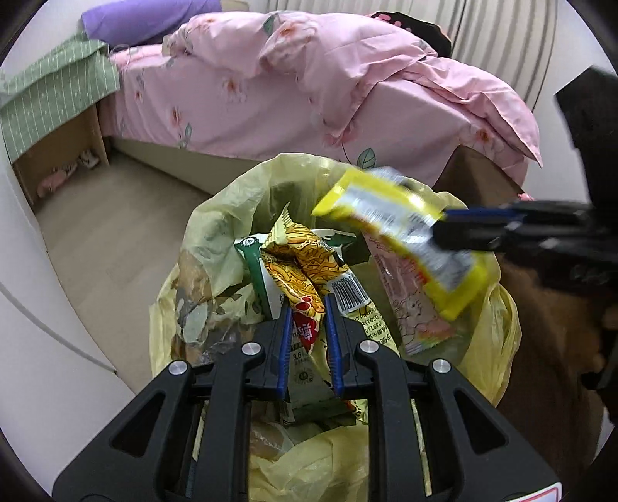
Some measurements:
Q: depth of the surface at <189, 138>
Answer in millimeters. Reply in plain English.
A: Close to 697 mm.
Q: depth of the surface at <447, 157>
Answer in millimeters. Reply in plain English.
A: Close to 407 mm.
Q: depth of the surface at <187, 319>
Answer in millimeters. Reply in plain English.
A: Close to 105 mm.
